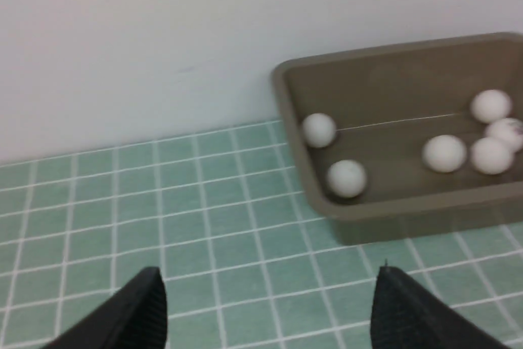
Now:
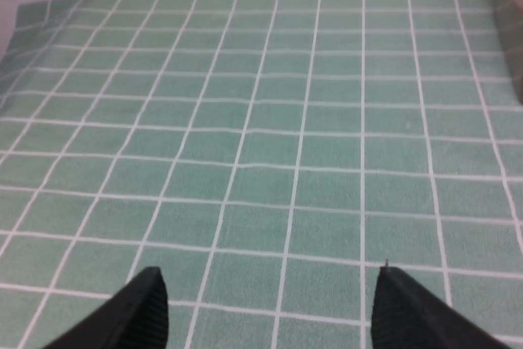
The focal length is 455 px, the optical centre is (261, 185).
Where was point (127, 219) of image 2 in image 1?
out of view
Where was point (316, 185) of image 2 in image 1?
out of view
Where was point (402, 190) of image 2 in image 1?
out of view
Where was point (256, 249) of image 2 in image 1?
out of view
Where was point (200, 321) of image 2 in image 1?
out of view
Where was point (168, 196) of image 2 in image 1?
out of view
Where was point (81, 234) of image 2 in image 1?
out of view
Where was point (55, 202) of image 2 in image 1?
out of view
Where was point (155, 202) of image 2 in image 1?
out of view
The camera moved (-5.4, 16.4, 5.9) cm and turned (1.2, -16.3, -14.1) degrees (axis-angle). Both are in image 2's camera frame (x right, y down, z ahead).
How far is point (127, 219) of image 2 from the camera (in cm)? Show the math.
In image 1: out of view, so can't triangulate
Depth ~ 31.7 cm
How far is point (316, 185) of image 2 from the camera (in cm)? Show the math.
In image 1: out of view, so can't triangulate
Depth ~ 32.7 cm
